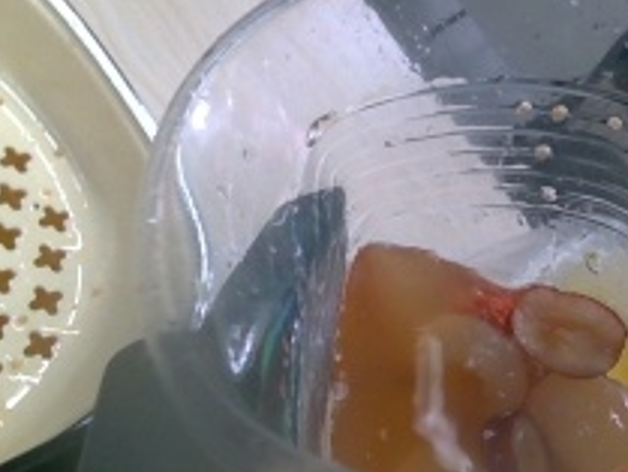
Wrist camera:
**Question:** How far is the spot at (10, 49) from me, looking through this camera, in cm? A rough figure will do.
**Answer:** 19 centimeters.

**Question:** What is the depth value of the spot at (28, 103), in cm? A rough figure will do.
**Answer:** 19 centimeters.

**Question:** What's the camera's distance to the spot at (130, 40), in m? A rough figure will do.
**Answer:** 0.37 meters.

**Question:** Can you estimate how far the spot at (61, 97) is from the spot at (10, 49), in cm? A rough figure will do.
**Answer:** 2 centimeters.

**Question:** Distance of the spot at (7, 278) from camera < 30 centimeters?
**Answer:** Yes.

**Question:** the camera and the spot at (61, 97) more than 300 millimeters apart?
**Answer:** No.

